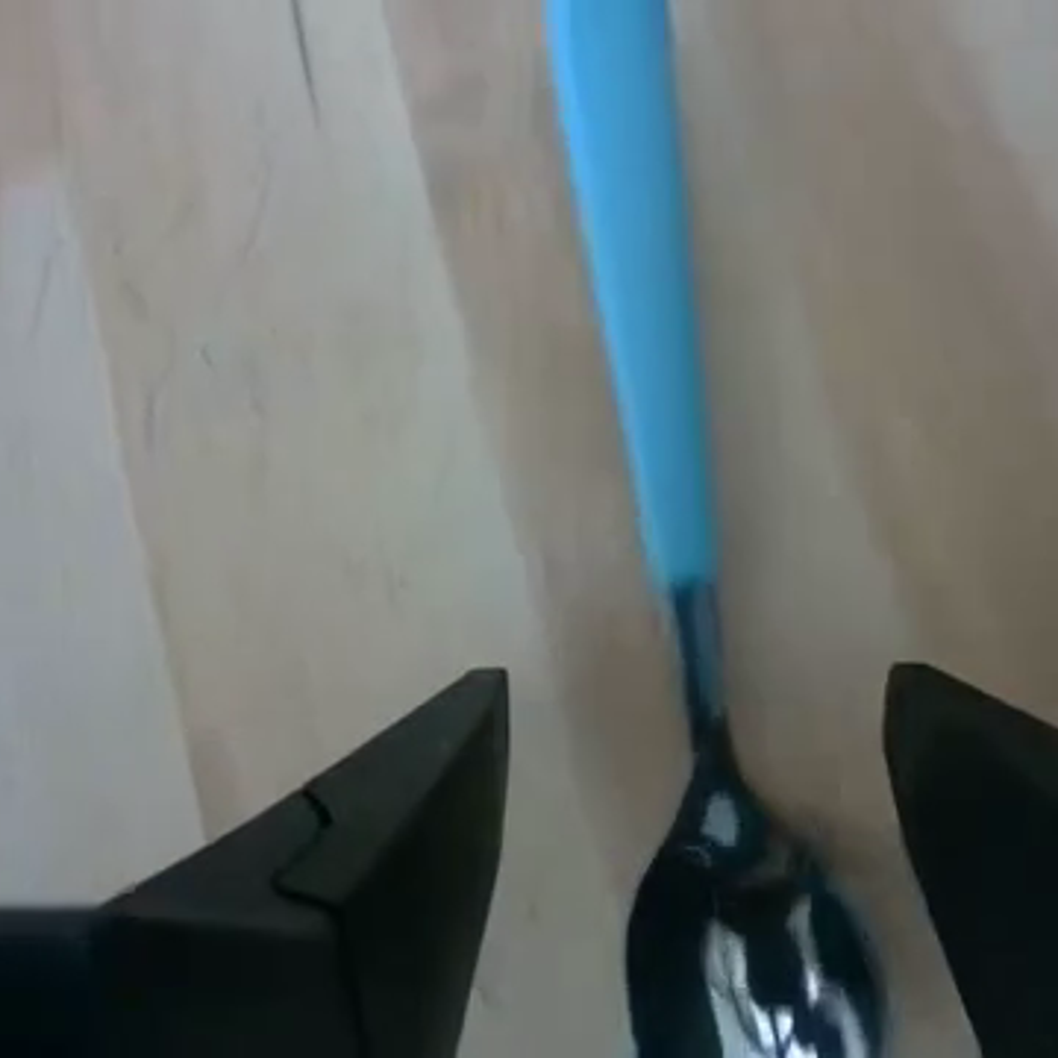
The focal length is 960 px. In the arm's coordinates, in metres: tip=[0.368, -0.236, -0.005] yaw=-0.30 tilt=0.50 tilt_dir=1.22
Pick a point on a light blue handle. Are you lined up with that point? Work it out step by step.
Light blue handle: pixel (621, 295)
Spot straight below the gripper: (696, 703)
Offset right in the image ≈ -0.009 m
Offset up in the image ≈ 0.049 m
Image right, in the arm's axes = (cos(yaw), sin(yaw)) = (cos(-0.30), sin(-0.30)) = (0.955, -0.296)
Image up, in the arm's axes = (-sin(yaw), cos(yaw)) = (0.296, 0.955)
Move = offset right · image right + offset up · image up = -0.009 · (0.955, -0.296) + 0.049 · (0.296, 0.955) = (0.006, 0.049) m
New position = tip + move = (0.368, -0.236) + (0.006, 0.049) = (0.374, -0.187) m
Length of the move = √(0.006² + 0.049²) = 0.049 m
Lined up (within 0.02 m)? 0.049 ≥ 0.02, so no
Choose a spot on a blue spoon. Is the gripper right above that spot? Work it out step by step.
Blue spoon: pixel (753, 941)
Spot straight below the gripper: (696, 703)
Offset right in the image ≈ 0.006 m
Offset up in the image ≈ -0.026 m
Image right, in the arm's axes = (cos(yaw), sin(yaw)) = (cos(-0.30), sin(-0.30)) = (0.955, -0.296)
Image up, in the arm's axes = (-sin(yaw), cos(yaw)) = (0.296, 0.955)
Move = offset right · image right + offset up · image up = 0.006 · (0.955, -0.296) + (-0.026) · (0.296, 0.955) = (-0.002, -0.027) m
New position = tip + move = (0.368, -0.236) + (-0.002, -0.027) = (0.366, -0.263) m
Length of the move = √((-0.002)² + (-0.027)²) = 0.027 m
Lined up (within 0.02 m)? 0.027 ≥ 0.02, so no
